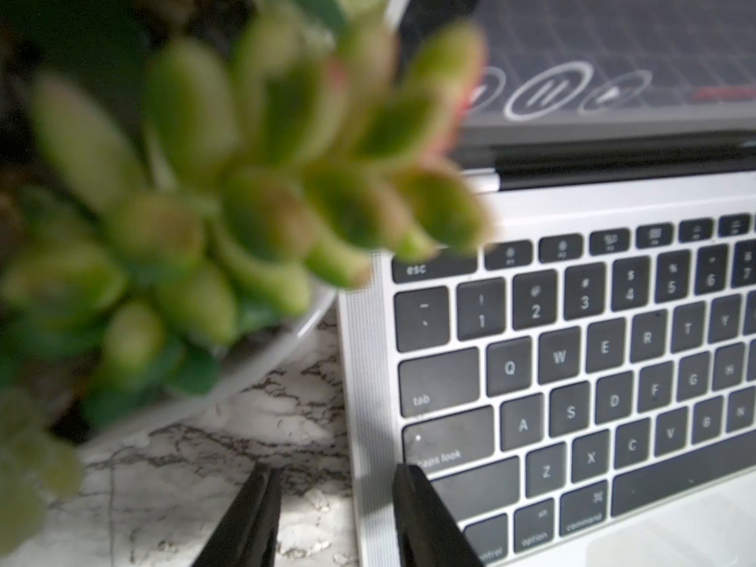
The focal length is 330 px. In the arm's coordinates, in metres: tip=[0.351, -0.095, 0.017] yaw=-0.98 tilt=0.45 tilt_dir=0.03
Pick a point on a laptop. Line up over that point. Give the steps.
Laptop: pixel (577, 369)
Going straight down, the gripper lands at: (330, 468)
Error right in the image ~ 0.086 m
Error up in the image ~ 0.024 m
Image right, in the arm's axes = (cos(yaw), sin(yaw)) = (cos(-0.98), sin(-0.98)) = (0.557, -0.830)
Image up, in the arm's axes = (-sin(yaw), cos(yaw)) = (0.830, 0.557)
Move = error right * image right + error up * image up = 0.086 * (0.557, -0.830) + 0.024 * (0.830, 0.557) = (0.068, -0.058) m
Target = tip + move = (0.351, -0.095) + (0.068, -0.058) = (0.419, -0.153) m
Length of the move = sqrt(0.068**2 + (-0.058)**2) = 0.089 m
Already lined up (within 0.02 m)? 0.089 >= 0.02, so no
